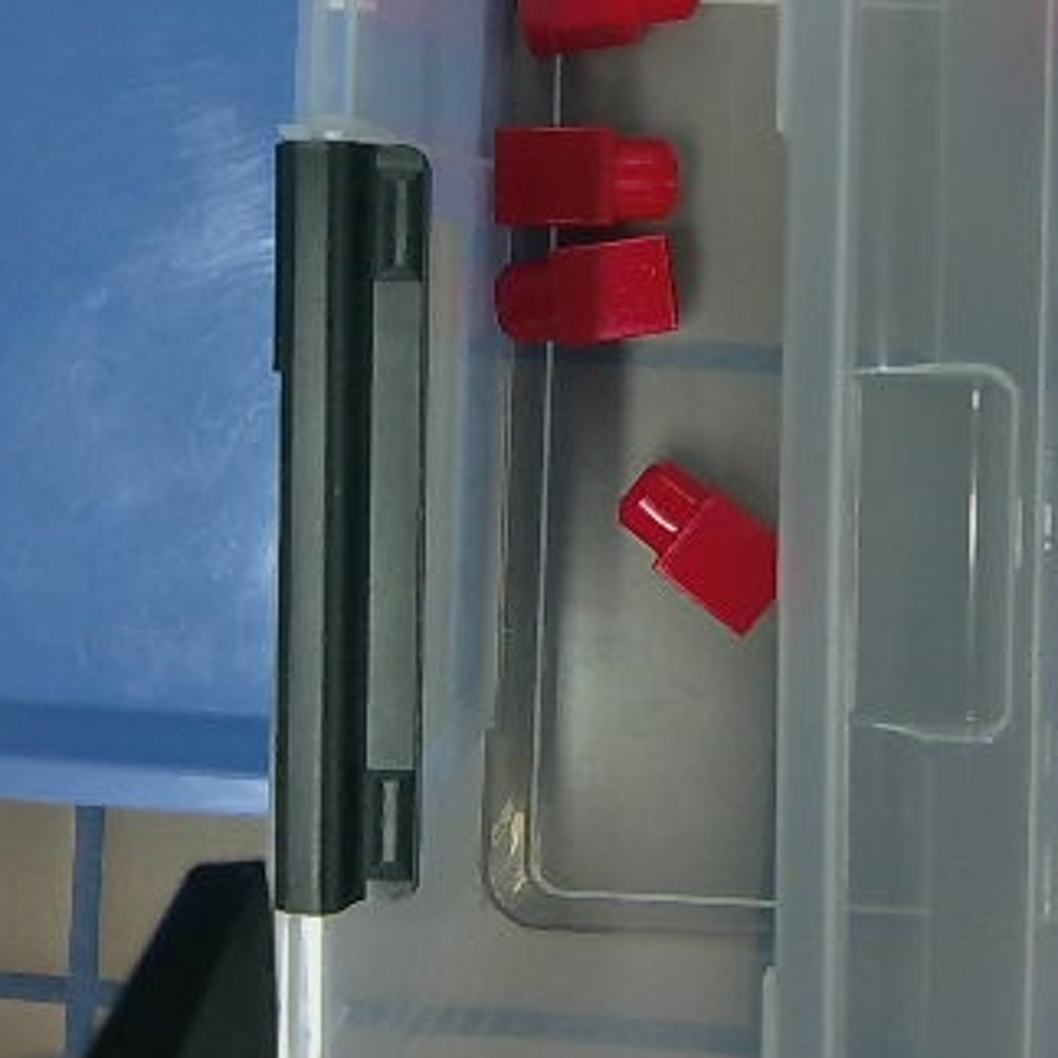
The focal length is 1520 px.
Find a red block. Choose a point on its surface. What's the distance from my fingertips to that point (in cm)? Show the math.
Where the fingertips would meet: pixel (726, 888), depth ≈ 16.0 cm
Red block: pixel (712, 548), depth ≈ 47.6 cm
Forward = object depth - fingertip depth = 47.6 - 16.0 = 31.6 cm
Right of the fingertips ≈ 2.0 cm
Down from the fingertips ≈ 0.7 cm
Total distance = sqrt(forward^2 + right^2 + down^2) = sqrt(31.6^2 + 2.0^2 + 0.7^2) = 31.7 cm
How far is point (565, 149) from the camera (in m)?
0.472
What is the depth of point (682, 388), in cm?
51.1
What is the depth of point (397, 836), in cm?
35.0
